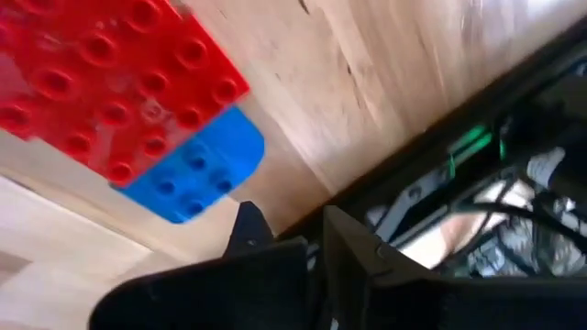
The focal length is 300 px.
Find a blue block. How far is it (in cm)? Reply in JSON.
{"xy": [213, 163], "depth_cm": 12.5}
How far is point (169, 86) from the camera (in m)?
0.10
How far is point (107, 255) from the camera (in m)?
0.15
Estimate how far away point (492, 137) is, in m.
0.18
